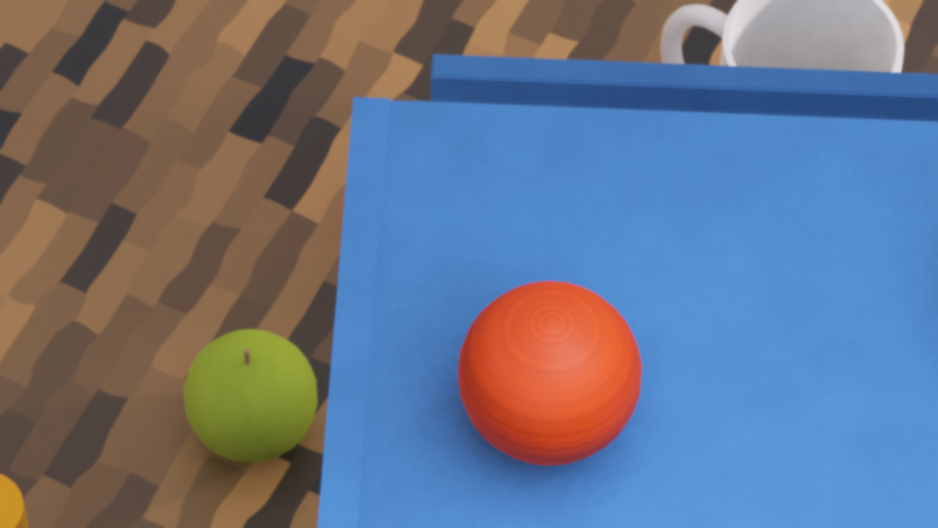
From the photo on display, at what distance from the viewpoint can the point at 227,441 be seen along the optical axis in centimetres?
148.3

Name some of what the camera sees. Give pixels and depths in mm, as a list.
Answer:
- ball [549, 373]: 984 mm

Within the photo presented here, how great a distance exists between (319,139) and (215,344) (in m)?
0.165

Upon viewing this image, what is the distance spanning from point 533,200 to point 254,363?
420mm

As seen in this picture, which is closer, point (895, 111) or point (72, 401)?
point (895, 111)

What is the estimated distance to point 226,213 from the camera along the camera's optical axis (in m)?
1.597

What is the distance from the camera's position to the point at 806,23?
1.566 metres

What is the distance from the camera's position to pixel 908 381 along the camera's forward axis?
1044 mm

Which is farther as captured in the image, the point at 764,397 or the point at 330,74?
the point at 330,74

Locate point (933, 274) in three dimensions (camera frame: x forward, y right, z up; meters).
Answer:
(1.068, 0.151, -0.003)

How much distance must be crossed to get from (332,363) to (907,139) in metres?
0.210

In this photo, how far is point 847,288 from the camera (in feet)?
3.492

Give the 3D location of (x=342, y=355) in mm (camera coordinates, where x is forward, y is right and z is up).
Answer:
(1049, -40, -29)

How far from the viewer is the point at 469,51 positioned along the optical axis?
165.3cm

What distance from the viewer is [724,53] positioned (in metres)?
1.514

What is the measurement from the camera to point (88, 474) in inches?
59.58

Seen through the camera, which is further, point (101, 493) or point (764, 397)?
point (101, 493)

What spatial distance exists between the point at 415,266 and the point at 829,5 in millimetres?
533
